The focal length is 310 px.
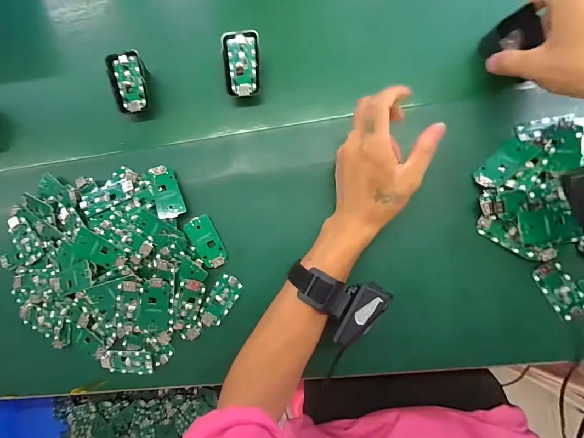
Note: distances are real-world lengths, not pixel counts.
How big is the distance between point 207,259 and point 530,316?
36.2cm

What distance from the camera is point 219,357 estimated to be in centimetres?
36.8

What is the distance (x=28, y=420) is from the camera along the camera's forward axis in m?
0.72

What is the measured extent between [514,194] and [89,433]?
0.95 m

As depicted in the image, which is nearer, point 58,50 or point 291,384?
point 291,384

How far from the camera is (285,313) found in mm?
313

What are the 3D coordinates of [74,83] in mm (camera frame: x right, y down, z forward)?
(-414, -256, 563)

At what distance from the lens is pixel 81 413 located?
26.94 inches

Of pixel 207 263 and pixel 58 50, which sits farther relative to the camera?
pixel 58 50

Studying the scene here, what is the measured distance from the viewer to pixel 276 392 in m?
0.30

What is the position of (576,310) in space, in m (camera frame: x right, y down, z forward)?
(0.298, 0.098, 0.361)

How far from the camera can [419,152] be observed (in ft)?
0.99

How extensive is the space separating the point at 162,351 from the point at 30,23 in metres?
0.76

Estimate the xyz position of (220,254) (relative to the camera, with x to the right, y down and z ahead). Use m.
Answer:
(-0.087, 0.043, 0.367)

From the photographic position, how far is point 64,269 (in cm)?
35.4

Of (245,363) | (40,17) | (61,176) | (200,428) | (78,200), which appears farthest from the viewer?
(40,17)

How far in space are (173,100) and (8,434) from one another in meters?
0.94

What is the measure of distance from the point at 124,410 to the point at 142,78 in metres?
0.72

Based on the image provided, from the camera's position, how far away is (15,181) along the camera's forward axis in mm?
493

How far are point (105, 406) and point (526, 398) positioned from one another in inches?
46.45

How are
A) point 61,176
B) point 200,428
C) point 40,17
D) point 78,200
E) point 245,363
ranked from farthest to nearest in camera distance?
1. point 40,17
2. point 61,176
3. point 78,200
4. point 245,363
5. point 200,428

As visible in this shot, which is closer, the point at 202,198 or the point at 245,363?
the point at 245,363

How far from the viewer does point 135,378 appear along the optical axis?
0.36 metres
